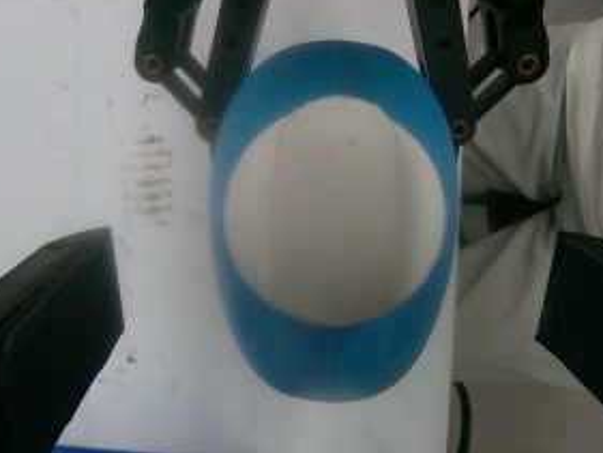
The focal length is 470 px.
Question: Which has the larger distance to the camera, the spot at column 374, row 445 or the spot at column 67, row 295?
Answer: The spot at column 374, row 445.

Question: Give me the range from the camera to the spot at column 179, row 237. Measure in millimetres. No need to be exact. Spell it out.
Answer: Three hundred sixty-eight millimetres.

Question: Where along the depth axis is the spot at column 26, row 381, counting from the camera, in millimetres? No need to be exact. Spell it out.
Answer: Sixty-five millimetres.

